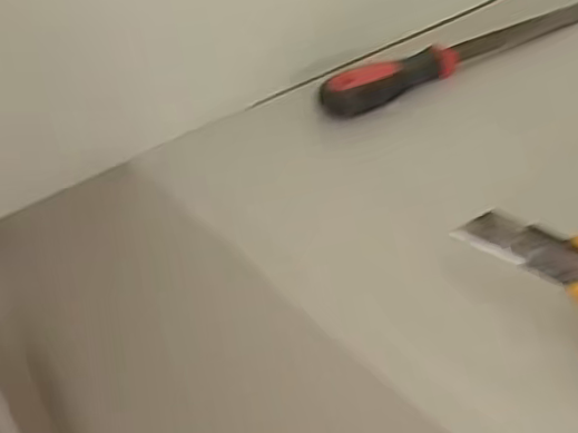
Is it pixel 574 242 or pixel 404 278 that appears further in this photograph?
pixel 404 278

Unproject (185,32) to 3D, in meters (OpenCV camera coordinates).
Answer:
(-0.089, -0.157, 0.588)

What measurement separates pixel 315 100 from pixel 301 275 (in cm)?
15.0

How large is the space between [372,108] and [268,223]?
0.129 meters

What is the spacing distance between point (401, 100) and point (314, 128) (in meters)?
0.066

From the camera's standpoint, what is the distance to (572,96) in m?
0.448

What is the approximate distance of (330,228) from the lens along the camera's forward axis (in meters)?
0.348

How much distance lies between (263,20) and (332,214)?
0.989ft

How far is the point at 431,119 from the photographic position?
0.433 meters

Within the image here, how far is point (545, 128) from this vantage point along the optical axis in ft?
1.411

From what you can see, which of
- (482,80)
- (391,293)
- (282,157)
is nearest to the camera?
(391,293)

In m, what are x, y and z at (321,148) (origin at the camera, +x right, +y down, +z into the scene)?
(0.019, -0.040, 0.408)

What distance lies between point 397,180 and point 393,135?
46 mm

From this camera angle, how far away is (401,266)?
329 mm

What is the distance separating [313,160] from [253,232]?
0.246 ft

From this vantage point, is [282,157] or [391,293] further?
[282,157]

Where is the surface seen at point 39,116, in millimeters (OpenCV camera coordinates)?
(-202, -81, 556)

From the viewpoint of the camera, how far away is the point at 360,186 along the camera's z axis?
14.95 inches

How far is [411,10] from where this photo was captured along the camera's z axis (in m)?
0.588

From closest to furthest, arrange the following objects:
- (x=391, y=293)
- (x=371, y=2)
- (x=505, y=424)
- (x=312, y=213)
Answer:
(x=505, y=424)
(x=391, y=293)
(x=312, y=213)
(x=371, y=2)

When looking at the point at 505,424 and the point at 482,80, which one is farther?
the point at 482,80

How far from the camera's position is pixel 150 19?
1.895ft

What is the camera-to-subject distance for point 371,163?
39.8 centimetres
